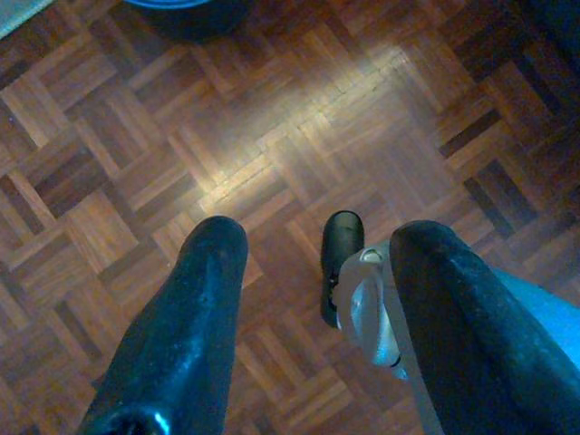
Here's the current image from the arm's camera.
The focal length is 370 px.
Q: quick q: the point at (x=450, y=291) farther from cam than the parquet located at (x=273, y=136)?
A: No.
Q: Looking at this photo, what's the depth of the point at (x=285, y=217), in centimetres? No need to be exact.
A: Approx. 65 centimetres.
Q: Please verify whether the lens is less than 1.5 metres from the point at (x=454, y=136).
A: Yes.
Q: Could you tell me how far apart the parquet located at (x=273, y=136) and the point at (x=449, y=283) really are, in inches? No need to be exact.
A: Approx. 24 inches.
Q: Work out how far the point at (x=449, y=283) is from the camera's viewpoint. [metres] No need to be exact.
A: Approx. 0.07 metres.
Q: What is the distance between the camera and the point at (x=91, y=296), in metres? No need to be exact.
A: Approx. 0.67 metres.
